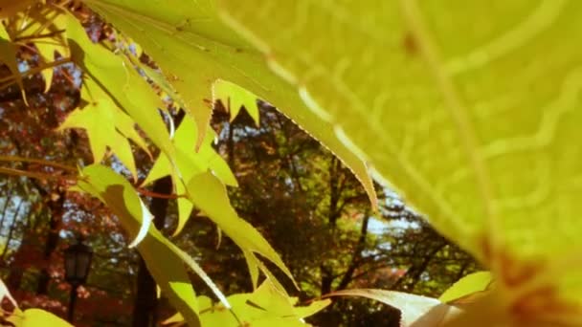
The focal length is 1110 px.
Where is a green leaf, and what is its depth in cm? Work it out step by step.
Pixel: (118, 81)
Opposite edges: (58, 16), (172, 154)
Apparent size = √((172 − 58)² + (154 − 16)²) = 179 px
True size ≈ 11.4 cm
Distance = focal length × true size / apparent size = 1110 × 11.4 / 179 = 70.7 cm
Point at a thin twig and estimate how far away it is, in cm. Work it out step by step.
Pixel: (38, 35)
Opposite edges: (13, 40), (64, 31)
Apparent size = √((64 − 13)² + (40 − 31)²) = 52 px
True size ≈ 3.5 cm
Distance = focal length × true size / apparent size = 1110 × 3.5 / 52 = 74.7 cm
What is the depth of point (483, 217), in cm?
34.0
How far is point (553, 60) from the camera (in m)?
0.327
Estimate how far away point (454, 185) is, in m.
0.341
